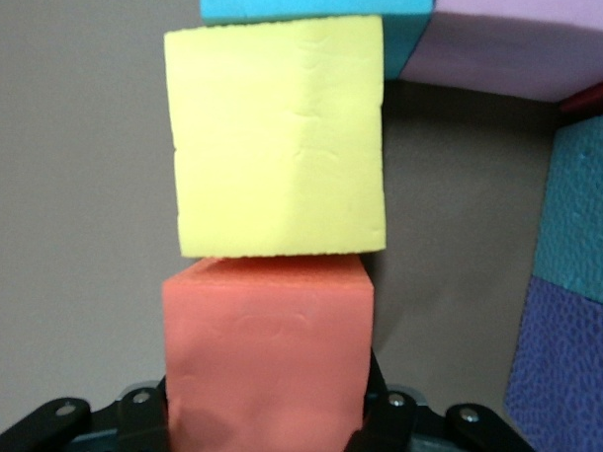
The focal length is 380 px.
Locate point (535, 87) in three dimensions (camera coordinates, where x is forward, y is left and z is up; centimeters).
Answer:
(13.7, -8.5, 5.0)

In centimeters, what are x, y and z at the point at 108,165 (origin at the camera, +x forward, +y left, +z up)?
(17.1, 8.6, 2.7)

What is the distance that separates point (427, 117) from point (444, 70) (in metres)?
0.023

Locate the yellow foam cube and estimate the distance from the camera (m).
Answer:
(280, 136), 0.103 m

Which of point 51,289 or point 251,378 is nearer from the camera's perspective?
point 251,378

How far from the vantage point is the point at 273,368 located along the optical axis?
4.21 inches

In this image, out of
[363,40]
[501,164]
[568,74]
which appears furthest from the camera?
[501,164]

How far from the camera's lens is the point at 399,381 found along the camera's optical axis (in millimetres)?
166

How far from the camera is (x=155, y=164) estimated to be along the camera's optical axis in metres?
0.169

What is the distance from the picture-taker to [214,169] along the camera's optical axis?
0.105m

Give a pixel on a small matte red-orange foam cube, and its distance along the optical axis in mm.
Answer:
[266, 358], 107 mm

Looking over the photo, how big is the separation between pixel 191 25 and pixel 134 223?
0.089 metres

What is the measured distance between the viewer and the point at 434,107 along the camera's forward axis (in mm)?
156

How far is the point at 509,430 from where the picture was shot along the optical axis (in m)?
0.098

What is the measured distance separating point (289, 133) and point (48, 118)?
132mm

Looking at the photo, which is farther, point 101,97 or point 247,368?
point 101,97

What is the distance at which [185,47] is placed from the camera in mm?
104

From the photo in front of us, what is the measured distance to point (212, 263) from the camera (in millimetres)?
128

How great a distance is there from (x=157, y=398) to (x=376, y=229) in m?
0.081
